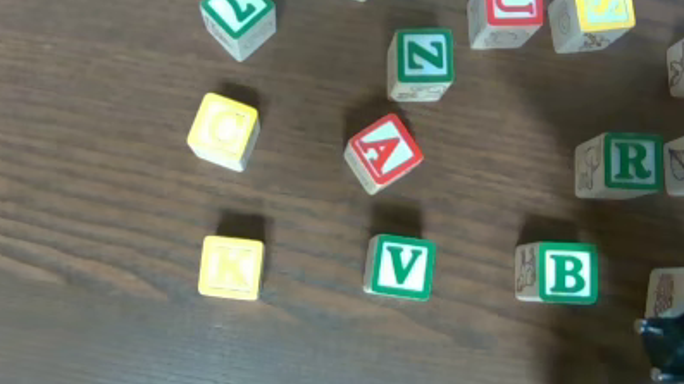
Question: Which side edge, right or left, could the yellow cube at [230, 281] reach only after the longer sideways trip?
Answer: right

Question: Which direction, left or right in the image, do you nudge the yellow block at [605, 0] to move it farther from the small wooden cube at [236, 7]?
Answer: right

Question: Which of the red-lettered cube at [383, 148] or the yellow cube at [230, 281] could be slid left, as the camera sees it, without getting any closer to the other?
Answer: the yellow cube

Question: Is the pixel column number of the yellow block at [605, 0] higher than that of the image's centre column?
Answer: yes

Question: If someone pokes the left side of the red-lettered cube at [383, 148] from the camera's perspective, does it slide farther or closer with respect to the small wooden cube at [236, 7]?
Answer: farther

